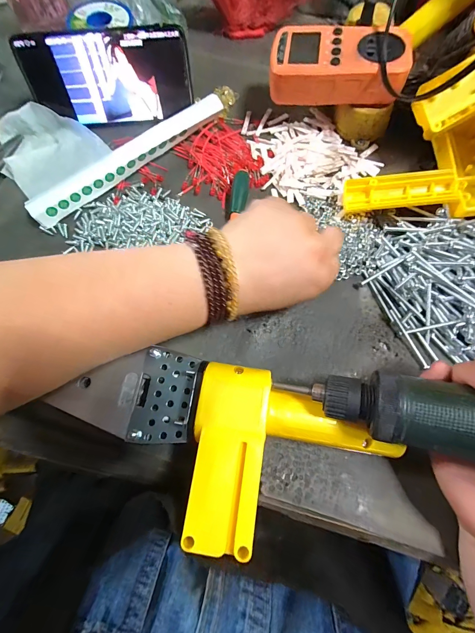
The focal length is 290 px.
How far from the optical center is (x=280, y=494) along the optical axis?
218mm

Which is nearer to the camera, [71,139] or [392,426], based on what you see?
[392,426]

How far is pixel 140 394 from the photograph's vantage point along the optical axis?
0.217 metres

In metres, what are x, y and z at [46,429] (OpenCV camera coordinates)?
(-0.157, 0.094, 0.237)

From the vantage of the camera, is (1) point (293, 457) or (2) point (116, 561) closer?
(2) point (116, 561)

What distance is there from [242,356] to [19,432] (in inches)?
7.85

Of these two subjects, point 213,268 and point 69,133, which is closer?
point 213,268

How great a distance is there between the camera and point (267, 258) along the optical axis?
190 mm

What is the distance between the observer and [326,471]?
0.741ft

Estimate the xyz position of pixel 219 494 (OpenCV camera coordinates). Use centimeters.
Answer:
(-1.1, 10.9, 17.6)

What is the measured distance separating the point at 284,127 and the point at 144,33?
163mm

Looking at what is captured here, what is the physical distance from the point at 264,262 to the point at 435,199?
0.197 metres

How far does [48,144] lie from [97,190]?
0.096 m

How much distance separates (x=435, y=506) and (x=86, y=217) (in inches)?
15.48

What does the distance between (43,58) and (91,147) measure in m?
0.085

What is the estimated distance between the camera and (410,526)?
215 mm

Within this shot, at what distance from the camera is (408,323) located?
25.7 centimetres

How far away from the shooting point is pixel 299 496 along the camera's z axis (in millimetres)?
218

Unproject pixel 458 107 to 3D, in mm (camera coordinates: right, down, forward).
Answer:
(207, -195, 269)

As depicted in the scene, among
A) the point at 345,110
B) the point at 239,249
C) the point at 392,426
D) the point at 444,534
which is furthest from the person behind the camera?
the point at 345,110

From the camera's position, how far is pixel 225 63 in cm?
37.9

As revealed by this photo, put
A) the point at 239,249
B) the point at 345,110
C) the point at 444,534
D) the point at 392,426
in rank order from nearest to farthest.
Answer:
the point at 392,426, the point at 239,249, the point at 444,534, the point at 345,110

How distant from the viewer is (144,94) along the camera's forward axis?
0.310 m
